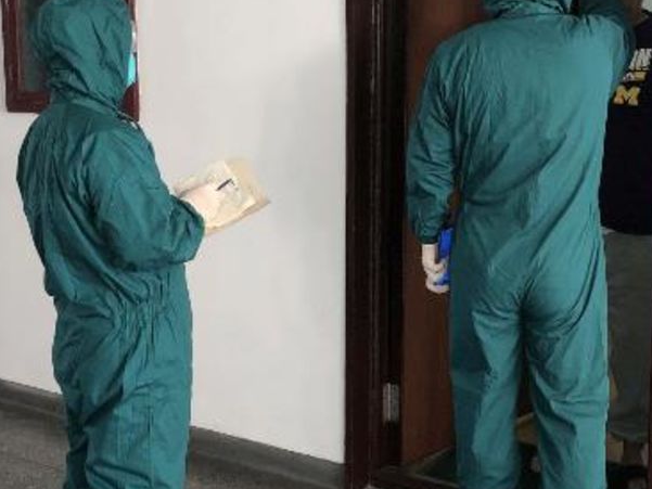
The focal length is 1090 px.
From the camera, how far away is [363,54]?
2749 mm

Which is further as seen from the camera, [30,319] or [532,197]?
[30,319]

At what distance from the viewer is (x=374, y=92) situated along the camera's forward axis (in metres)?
2.78

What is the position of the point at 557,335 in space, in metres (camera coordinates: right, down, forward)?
(0.49, 0.19, 2.33)

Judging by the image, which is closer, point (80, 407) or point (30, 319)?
point (80, 407)

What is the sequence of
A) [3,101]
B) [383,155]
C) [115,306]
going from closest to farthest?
[115,306] < [383,155] < [3,101]

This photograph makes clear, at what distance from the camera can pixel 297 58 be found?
2858mm

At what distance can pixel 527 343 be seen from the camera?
94.7 inches

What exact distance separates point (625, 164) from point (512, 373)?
2.40 ft

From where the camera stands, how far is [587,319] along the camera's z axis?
2.34 metres

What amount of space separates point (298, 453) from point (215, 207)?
3.88 feet

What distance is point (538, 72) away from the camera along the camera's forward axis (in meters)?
2.23

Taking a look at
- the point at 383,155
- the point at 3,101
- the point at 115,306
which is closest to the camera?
the point at 115,306

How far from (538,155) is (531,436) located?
1356mm

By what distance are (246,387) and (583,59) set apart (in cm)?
142

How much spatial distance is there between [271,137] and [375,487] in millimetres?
997

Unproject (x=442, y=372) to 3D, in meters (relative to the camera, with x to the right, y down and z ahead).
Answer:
(0.34, 0.37, 3.16)

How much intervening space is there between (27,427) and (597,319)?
1.96 metres

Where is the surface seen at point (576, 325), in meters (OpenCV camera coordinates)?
(0.54, 0.17, 2.33)

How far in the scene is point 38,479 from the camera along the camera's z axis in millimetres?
3131

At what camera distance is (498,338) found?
239 centimetres

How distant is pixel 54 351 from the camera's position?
214cm

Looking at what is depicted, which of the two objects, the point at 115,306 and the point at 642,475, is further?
the point at 642,475
